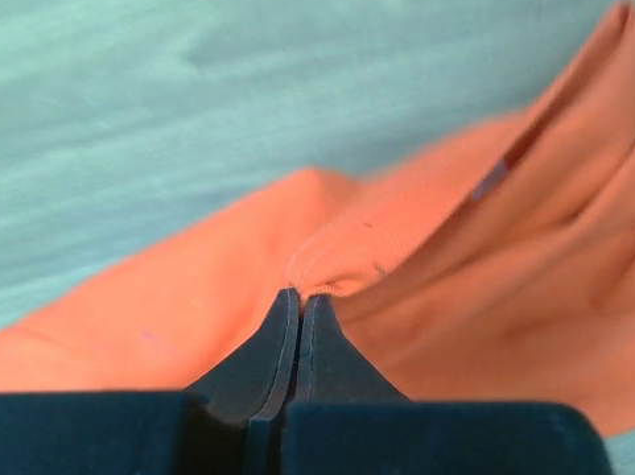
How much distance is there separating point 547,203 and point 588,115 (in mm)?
39

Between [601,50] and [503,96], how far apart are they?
4.4 cm

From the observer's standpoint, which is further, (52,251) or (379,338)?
(52,251)

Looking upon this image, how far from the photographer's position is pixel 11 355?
0.704 ft

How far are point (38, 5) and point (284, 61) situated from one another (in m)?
0.125

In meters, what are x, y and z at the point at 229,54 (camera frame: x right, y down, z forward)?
(-0.041, -0.086, 0.243)

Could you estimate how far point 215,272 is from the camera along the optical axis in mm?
214

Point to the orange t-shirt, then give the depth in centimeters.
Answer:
(497, 298), 20.1 centimeters

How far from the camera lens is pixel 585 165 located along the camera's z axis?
0.208 m

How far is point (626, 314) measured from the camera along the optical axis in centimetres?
20.4

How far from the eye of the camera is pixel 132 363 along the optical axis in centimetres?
20.8

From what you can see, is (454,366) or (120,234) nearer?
(454,366)

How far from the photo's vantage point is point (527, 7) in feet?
0.793

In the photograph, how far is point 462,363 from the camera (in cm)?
20.4

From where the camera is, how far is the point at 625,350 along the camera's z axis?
0.201 m

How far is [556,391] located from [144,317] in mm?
168

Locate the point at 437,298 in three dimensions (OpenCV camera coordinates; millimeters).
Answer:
(47, 24, 201)

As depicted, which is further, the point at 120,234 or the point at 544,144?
the point at 120,234
